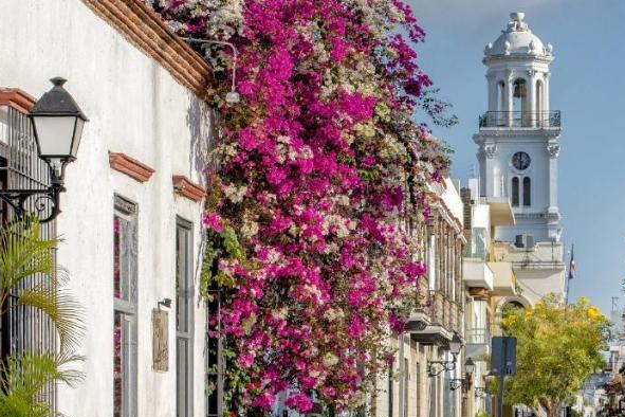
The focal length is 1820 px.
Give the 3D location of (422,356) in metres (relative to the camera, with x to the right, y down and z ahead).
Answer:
(2.68, 3.60, 44.35)

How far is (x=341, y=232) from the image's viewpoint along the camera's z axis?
69.6 feet

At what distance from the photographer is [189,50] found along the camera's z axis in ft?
62.6

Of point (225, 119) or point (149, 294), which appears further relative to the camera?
point (225, 119)

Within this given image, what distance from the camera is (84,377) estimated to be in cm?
1439

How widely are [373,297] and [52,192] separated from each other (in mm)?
10020

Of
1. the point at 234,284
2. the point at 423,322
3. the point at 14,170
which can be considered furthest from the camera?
the point at 423,322

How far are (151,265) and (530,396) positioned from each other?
5650 centimetres

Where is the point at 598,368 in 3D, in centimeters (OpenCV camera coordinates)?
(1208, 677, 7676)

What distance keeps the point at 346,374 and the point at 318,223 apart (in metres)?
1.91

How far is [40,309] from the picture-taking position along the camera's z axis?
13001mm

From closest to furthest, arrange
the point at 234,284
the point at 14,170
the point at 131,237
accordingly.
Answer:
the point at 14,170
the point at 131,237
the point at 234,284

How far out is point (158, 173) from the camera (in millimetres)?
18182

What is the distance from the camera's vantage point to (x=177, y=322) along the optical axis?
19.3 m

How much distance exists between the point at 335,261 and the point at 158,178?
13.1ft

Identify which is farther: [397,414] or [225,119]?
[397,414]

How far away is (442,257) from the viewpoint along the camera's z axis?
4887cm

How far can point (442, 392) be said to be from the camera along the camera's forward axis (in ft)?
167

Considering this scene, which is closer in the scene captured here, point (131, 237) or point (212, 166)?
point (131, 237)

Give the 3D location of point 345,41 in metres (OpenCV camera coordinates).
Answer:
(0.39, -1.96, 21.59)

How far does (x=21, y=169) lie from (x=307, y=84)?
7814mm

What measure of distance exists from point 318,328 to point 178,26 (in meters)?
3.81

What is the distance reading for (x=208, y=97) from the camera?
2057cm
